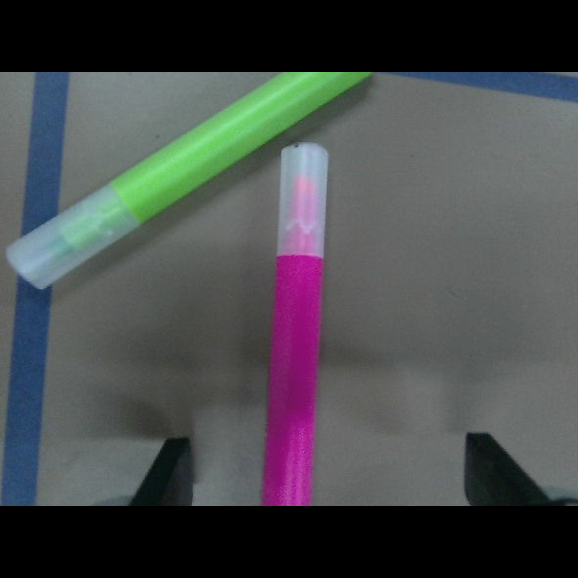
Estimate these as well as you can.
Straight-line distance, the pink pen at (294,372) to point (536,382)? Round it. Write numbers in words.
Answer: Nine centimetres
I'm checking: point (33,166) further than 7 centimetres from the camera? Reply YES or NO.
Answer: YES
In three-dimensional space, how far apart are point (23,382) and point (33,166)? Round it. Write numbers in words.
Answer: Seven centimetres
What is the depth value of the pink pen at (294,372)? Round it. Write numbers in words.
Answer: Fourteen centimetres
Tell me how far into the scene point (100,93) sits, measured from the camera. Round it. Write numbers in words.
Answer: Fourteen centimetres
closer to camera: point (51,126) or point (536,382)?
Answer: Point (51,126)
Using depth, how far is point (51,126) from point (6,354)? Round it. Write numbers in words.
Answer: Seven centimetres
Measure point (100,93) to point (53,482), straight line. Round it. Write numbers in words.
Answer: Twelve centimetres
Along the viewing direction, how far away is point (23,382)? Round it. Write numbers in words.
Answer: Fourteen centimetres
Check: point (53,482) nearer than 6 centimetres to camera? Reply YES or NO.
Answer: NO
